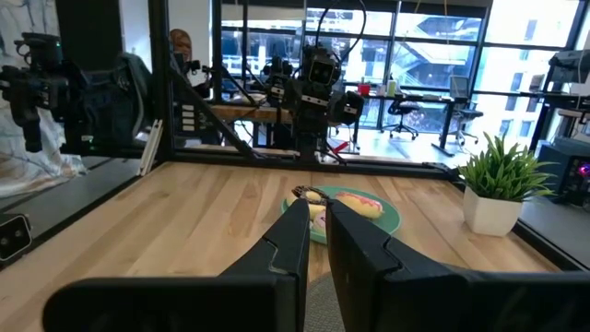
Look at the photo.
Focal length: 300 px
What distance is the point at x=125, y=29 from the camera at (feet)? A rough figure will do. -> 10 ft
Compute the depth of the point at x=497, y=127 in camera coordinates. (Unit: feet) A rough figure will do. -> 13 ft
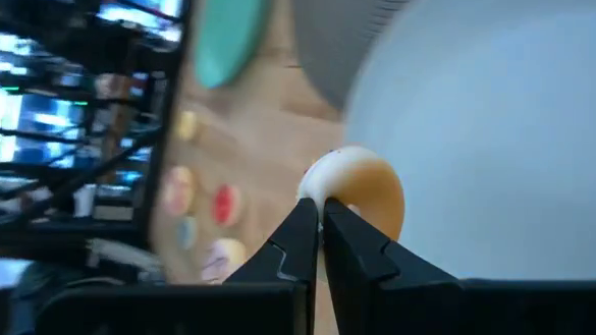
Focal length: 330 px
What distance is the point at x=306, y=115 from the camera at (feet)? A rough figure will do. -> 1 ft
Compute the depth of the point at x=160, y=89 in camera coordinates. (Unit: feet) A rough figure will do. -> 2 ft
